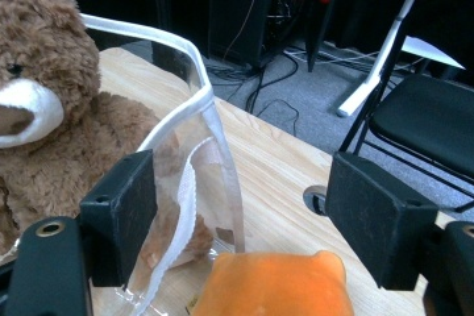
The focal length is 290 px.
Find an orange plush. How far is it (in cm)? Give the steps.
Position in the image: (266, 285)
Opposite edges: (206, 283), (344, 283)
Apparent size = 344 - 206 = 138 px
True size ≈ 10.7 cm
Distance from the camera = focal length · true size / apparent size = 290 · 10.7 / 138 = 22.5 cm
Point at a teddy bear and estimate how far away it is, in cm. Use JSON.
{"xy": [41, 132], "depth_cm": 20.4}
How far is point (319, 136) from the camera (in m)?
1.356
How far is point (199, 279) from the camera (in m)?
0.298
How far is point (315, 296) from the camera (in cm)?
19.1
